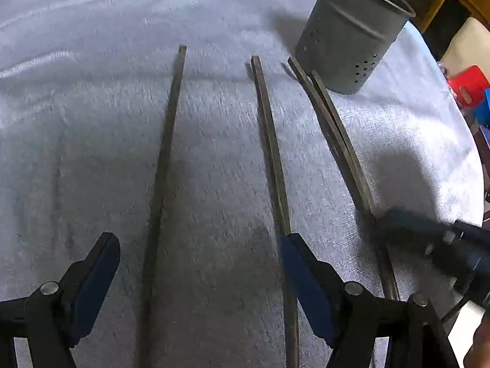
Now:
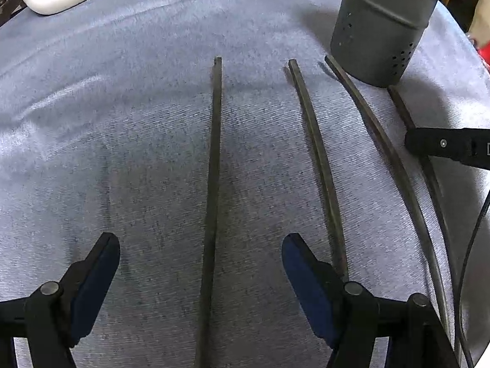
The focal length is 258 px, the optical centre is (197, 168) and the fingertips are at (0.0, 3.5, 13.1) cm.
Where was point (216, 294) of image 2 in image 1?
[158, 273]
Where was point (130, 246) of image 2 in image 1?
[77, 220]
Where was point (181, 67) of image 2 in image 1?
[147, 52]
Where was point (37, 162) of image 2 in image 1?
out of view
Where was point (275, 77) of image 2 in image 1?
[236, 71]
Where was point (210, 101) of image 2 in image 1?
[169, 86]
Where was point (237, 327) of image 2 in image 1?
[180, 308]
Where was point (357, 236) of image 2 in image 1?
[303, 228]
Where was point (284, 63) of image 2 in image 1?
[247, 59]
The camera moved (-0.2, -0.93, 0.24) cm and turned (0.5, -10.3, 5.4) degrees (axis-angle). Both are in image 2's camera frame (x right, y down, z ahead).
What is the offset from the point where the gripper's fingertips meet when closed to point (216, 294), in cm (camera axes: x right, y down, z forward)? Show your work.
Match in image 1: (158, 273)
Lens distortion: too large to triangulate
Depth ≈ 12.2 cm
Right of the camera ≈ 1.0 cm
Down from the camera ≈ 6.5 cm
Offset = (right, down, depth) - fingertips = (1.0, 6.5, 12.2) - (0.0, 3.5, 13.1) = (1.0, 3.0, -0.9) cm
Between the fingers? no
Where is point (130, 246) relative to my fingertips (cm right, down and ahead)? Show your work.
Match in image 1: (77, 220)
Lens distortion: large, but it has little effect on this depth
Corrected for the turn = (77, 220) rotated by (-0.5, 10.3, -5.4) degrees = (134, 227)
Shift in y = 227 - 246 = -19 px
Pixels from centre = 227 - 168 = 59 px
Depth = (focal length × move down - pixels from centre × move ahead) / shift = (258 × (-0.93) - 59 × 0.24) / (-19) = (-239.94 - 14.16) / (-19) = -254.1 / (-19) = 13.4 cm
Right of the camera ≈ -3.7 cm
Down from the camera ≈ 4.3 cm
Offset = (right, down, depth) - fingertips = (-3.7, 4.3, 13.4) - (0.0, 3.5, 13.1) = (-3.7, 0.8, 0.3) cm
Between the fingers? maybe
